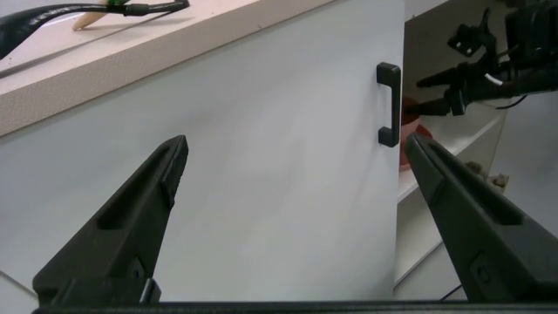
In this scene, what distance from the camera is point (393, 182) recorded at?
37.8cm

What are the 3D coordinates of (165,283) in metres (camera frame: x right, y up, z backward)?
(-0.097, -0.101, -0.242)

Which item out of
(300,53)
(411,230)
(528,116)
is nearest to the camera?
(300,53)

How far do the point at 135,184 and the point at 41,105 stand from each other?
3.73 inches

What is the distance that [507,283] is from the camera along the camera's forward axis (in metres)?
0.073

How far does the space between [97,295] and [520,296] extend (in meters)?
0.097

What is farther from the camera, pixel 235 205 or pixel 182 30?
pixel 235 205

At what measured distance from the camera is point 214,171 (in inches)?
8.70

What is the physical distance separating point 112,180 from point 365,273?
40.7 cm

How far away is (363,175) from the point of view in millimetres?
331

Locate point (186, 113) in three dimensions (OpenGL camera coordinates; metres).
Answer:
(-0.062, 0.033, -0.190)

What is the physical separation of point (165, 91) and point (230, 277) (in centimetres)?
19.0

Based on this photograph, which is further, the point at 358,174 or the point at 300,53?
the point at 358,174

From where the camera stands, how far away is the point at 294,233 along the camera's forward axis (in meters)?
0.307

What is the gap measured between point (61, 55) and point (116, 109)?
5.2cm

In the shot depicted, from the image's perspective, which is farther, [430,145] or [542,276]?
[430,145]

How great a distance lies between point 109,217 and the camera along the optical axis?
82 millimetres

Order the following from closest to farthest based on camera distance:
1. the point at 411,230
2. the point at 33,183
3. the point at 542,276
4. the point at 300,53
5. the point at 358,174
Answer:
the point at 542,276, the point at 33,183, the point at 300,53, the point at 358,174, the point at 411,230

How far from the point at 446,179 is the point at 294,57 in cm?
15.2

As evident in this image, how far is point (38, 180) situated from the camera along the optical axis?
161mm

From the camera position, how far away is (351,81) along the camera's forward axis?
0.260 meters

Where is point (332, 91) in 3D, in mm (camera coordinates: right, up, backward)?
(46, 63, -252)

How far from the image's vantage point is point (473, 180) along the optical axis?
0.313ft
